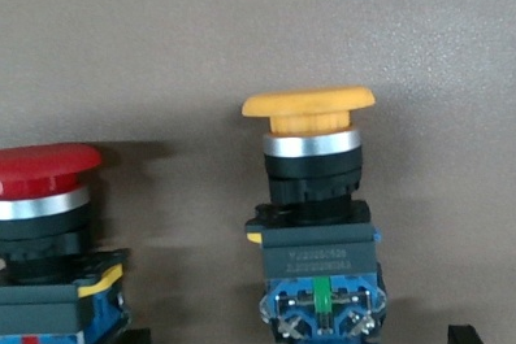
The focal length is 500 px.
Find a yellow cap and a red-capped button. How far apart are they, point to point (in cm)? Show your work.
Yellow cap: pixel (299, 112), depth ≈ 14.0 cm
Red-capped button: pixel (27, 172), depth ≈ 14.0 cm
Offset across the image ≈ 7.8 cm
Depth offset = 14.0 - 14.0 = 0.0 cm
Distance = sqrt(offset across the image^2 + depth offset^2) = sqrt(7.8^2 + 0.0^2) = 7.8 cm
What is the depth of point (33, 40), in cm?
16.6
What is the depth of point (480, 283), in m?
0.174
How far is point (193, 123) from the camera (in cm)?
16.9
